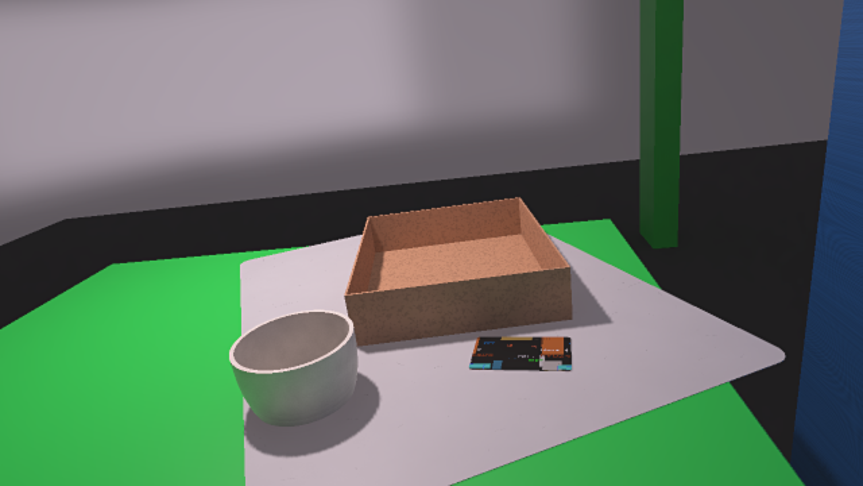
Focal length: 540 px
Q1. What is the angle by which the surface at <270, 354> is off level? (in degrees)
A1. around 82°

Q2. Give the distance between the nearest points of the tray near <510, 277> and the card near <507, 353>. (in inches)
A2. around 0.5 inches

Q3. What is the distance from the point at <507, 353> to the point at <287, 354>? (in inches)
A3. around 7.8 inches

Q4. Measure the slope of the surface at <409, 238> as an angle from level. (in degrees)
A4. around 90°

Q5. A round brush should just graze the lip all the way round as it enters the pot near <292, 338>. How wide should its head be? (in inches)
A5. around 3.7 inches

